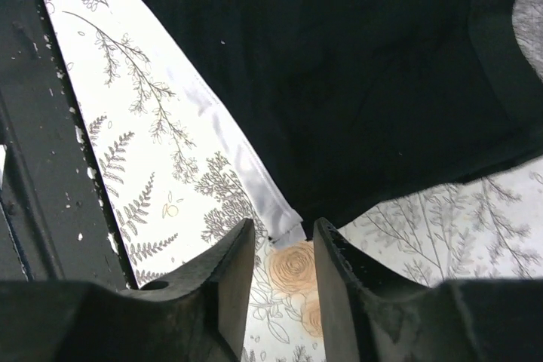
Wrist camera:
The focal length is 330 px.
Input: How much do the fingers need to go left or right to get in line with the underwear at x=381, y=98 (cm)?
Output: Roughly 6.0 cm to the right.
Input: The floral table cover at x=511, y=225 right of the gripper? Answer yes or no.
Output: Yes.
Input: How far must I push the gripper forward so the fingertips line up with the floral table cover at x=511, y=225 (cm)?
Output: 3.9 cm in the pointing direction.
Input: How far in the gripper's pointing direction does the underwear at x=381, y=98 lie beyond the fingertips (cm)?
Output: I'd say 8.8 cm.
